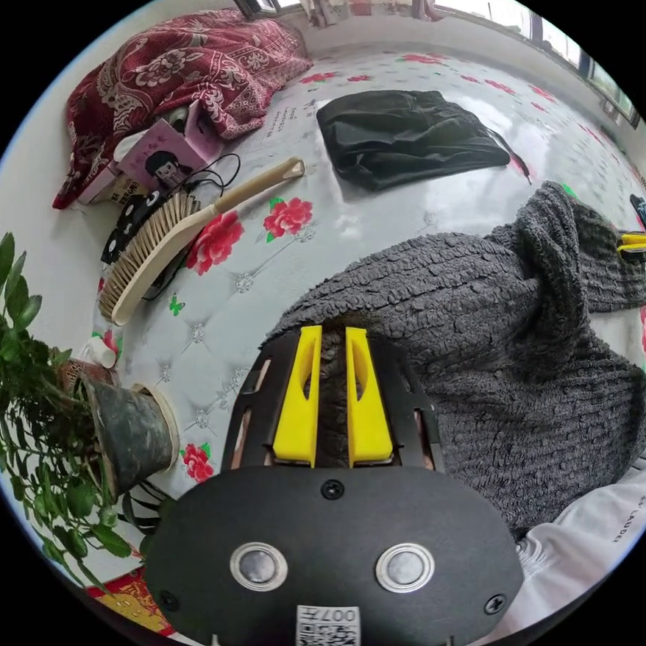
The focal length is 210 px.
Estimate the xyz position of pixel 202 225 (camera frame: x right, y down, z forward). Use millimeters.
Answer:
(-229, -183, 331)

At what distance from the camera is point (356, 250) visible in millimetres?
281

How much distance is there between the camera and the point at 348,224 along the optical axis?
29.3 centimetres

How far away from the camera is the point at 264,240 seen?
0.326 meters

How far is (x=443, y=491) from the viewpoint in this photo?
4.0cm

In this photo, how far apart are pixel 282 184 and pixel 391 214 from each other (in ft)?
0.713

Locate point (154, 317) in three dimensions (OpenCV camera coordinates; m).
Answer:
(-0.382, -0.015, 0.384)

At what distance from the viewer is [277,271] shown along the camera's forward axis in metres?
0.308

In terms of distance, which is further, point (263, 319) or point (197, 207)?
point (197, 207)

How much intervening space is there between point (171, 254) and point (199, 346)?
19.7cm

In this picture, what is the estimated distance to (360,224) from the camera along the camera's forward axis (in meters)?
0.288

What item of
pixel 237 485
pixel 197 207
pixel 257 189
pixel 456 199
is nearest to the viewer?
pixel 237 485

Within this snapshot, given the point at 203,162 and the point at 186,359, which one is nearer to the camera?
the point at 186,359

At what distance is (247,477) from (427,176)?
0.420 m

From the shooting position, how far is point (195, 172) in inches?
15.30

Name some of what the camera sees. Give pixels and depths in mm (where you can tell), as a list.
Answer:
- long brush (173, 235): 312 mm
- folded black garment (408, 135)
- red quilt (180, 58)
- flowered bed (438, 65)
- gray wool pants (497, 338)
- potted plant (125, 433)

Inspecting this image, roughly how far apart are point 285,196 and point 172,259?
0.285 m

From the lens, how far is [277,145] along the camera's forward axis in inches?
15.11
